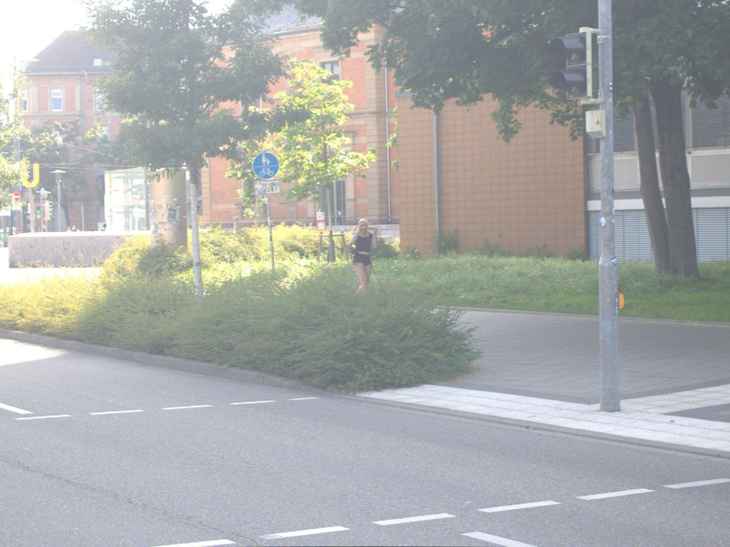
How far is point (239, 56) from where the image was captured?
68.5 feet

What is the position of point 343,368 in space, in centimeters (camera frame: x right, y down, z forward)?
(-21, 94, 1551)

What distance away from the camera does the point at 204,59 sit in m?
20.1

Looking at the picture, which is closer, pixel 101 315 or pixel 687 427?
pixel 687 427

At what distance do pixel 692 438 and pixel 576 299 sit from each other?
41.7ft

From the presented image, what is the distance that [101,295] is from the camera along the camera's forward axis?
75.9 feet

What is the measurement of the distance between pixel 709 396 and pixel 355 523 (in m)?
6.18

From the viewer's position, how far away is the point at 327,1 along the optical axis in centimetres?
2557

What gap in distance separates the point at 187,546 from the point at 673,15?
14.5 metres

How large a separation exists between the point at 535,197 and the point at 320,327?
24.5 meters

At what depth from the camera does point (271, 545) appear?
7.90 m

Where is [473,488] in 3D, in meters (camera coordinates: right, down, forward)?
(0.68, 1.34, 9.84)

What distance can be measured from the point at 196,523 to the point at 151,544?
0.67 metres

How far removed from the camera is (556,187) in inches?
1589

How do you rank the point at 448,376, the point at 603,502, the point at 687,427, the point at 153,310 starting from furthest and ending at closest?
the point at 153,310 > the point at 448,376 > the point at 687,427 > the point at 603,502

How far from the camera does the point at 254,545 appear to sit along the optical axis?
314 inches

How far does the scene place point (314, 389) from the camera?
627 inches

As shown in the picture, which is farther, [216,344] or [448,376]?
[216,344]

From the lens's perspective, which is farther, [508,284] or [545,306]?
[508,284]

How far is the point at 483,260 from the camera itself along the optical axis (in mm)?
35376

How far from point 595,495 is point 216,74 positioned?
38.1 ft

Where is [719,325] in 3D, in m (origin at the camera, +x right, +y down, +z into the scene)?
(4.53, 0.66, 20.03)

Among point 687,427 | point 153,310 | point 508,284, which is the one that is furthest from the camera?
point 508,284
